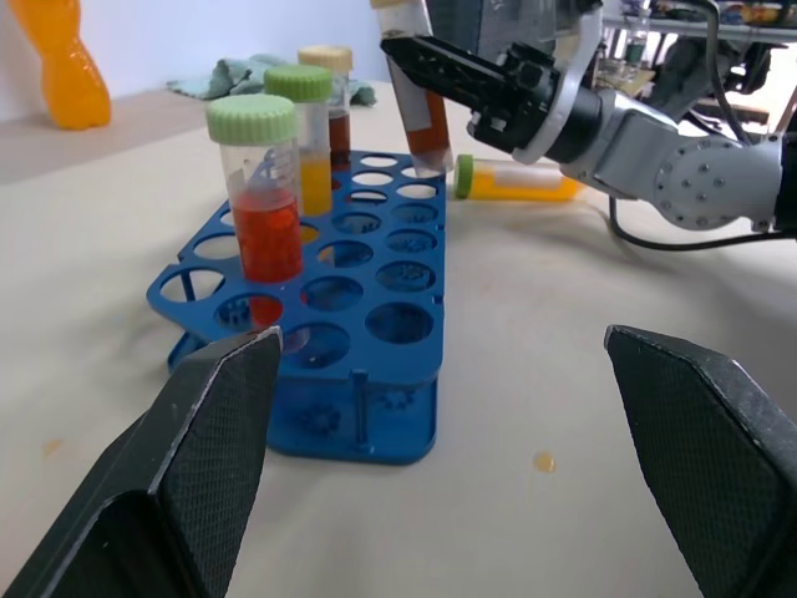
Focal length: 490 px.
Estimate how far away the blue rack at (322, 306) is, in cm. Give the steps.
Actual span ~ 12.3 cm
Opposite edges: (149, 303), (442, 309)
Span in the image = sqrt((442 - 149)**2 + (309 - 303)**2) = 293 px
Depth = focal length * actual span / span in the image = 490 * 12.3 / 293 = 20.6 cm
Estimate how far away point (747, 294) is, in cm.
30.2
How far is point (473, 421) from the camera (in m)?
0.212
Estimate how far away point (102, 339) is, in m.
0.250
